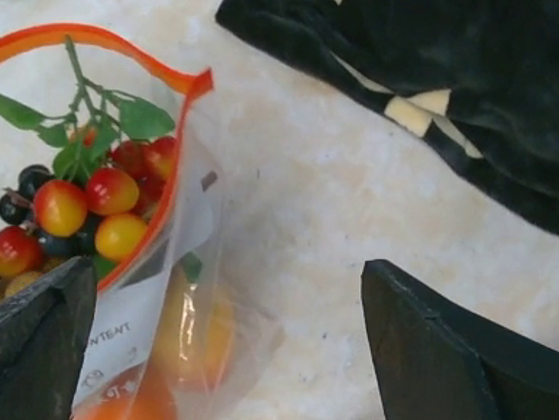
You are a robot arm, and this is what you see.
> Tell me the distance between the camera and the surface at (223, 160). (Unit: cm) Answer in a sentence.
The image puts the surface at (223, 160) at a depth of 44.8 centimetres.
> Let me know the depth of the surface at (78, 345). (Unit: cm) Answer in a sentence.
The distance from the camera to the surface at (78, 345) is 12.9 centimetres.
> From this vantage point, how far off is the surface at (351, 94)? (Unit: cm) Answer in a sentence.
The distance from the camera to the surface at (351, 94) is 45.4 centimetres.
> Depth estimate for the surface at (522, 316), please. (Unit: cm) Answer in a sentence.
The distance between the camera and the surface at (522, 316) comes out to 43.8 centimetres.
> the depth at the surface at (245, 63)? (Unit: cm) Answer in a sentence.
The distance between the lens and the surface at (245, 63) is 46.2 centimetres.
> How far off is the surface at (439, 236) from whoever took this picture? (Unit: cm) Answer in a sentence.
The distance between the camera and the surface at (439, 236) comes out to 44.5 centimetres.
